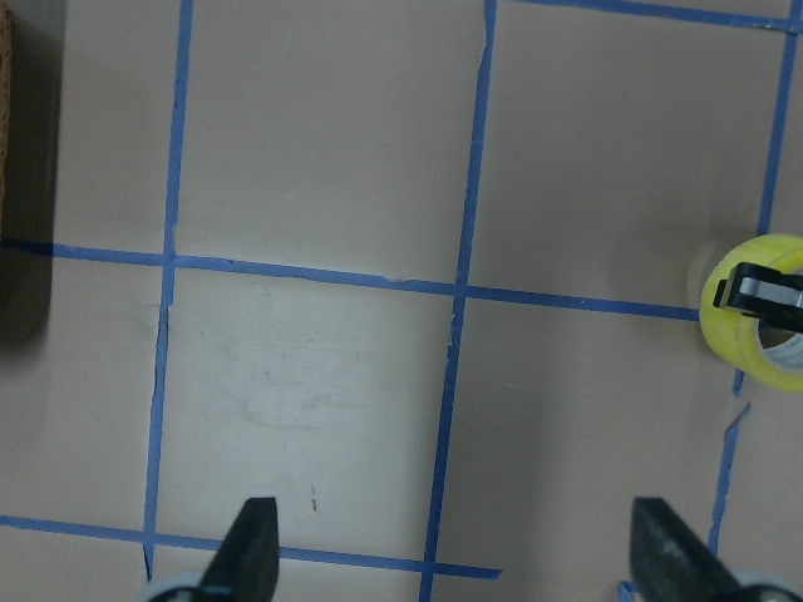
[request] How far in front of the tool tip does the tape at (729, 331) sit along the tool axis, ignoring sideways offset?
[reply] approx. 268 millimeters
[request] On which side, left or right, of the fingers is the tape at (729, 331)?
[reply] right
